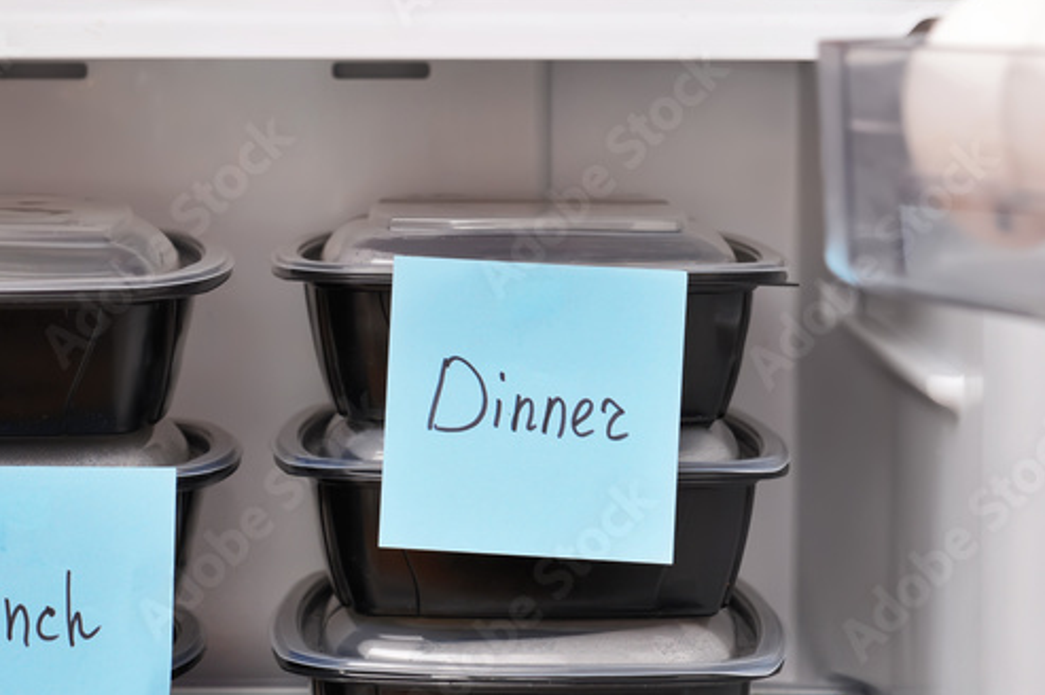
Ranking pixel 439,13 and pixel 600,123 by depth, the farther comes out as pixel 600,123.
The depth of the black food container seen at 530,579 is 65.0 centimeters.
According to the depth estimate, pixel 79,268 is 64.8 centimeters from the camera.
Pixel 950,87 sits 47.5 centimeters from the camera.
